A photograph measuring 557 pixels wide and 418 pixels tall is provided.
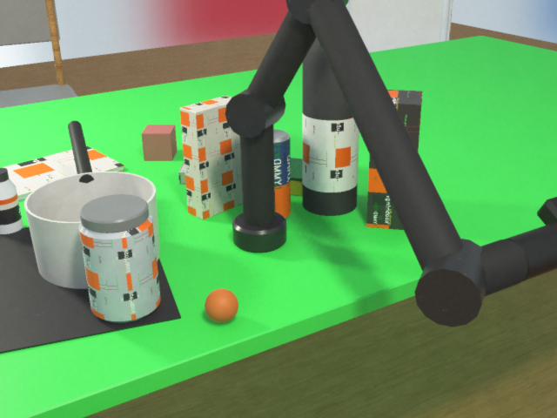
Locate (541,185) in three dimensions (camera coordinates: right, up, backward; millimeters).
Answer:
(448, 39, -1164)

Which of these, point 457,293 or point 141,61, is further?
point 141,61

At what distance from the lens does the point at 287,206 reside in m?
1.05

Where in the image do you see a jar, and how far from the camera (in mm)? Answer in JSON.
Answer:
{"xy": [119, 258], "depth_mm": 765}

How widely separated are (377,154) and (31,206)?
1.599 ft

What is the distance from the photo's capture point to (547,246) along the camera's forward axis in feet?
2.17

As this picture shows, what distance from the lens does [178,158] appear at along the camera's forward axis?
1.31 m

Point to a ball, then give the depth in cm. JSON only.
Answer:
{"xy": [221, 306], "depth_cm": 78.5}

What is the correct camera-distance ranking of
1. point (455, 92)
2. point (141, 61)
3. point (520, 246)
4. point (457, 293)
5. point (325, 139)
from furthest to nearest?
point (141, 61), point (455, 92), point (325, 139), point (520, 246), point (457, 293)

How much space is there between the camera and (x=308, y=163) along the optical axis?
105.1 centimetres

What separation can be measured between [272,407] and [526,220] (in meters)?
0.87

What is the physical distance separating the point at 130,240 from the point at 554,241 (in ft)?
1.46

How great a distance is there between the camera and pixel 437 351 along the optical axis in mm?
1862

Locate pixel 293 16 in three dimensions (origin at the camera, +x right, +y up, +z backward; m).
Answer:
(0.018, 0.227, -0.805)

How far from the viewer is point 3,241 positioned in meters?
1.00

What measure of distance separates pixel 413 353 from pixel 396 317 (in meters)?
0.18

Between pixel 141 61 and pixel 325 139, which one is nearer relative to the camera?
pixel 325 139

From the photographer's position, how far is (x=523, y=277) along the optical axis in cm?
65.2

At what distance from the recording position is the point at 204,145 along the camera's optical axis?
1.02 metres
